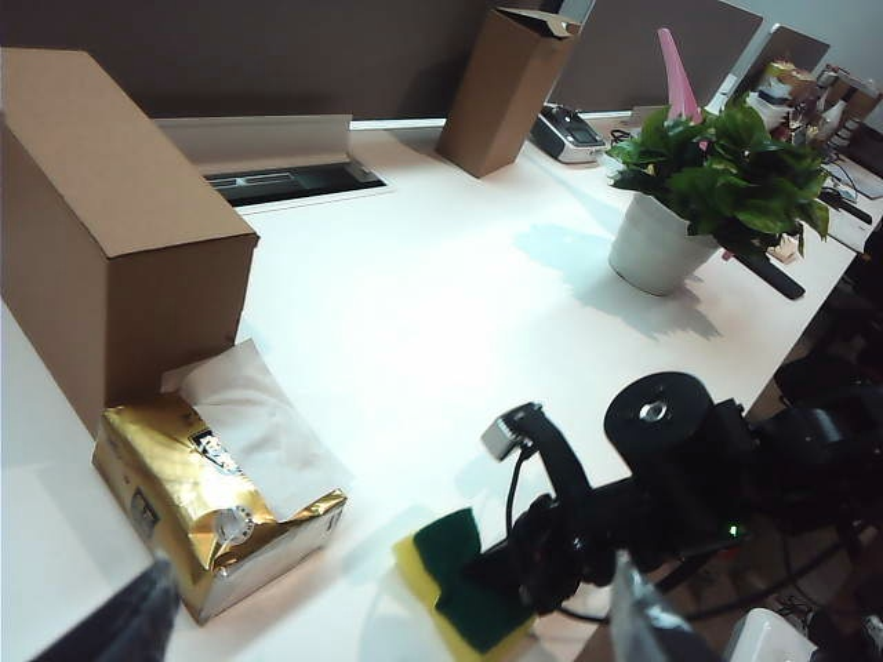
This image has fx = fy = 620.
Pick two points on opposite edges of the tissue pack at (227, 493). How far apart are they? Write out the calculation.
Actual span ≈ 14.1 cm
Opposite edges: (163, 394), (281, 575)
Span in pixels = √((281 - 163)² + (575 - 394)²) = 216 px
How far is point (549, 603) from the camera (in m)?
0.39
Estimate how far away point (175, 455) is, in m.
0.39
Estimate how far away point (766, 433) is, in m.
0.39
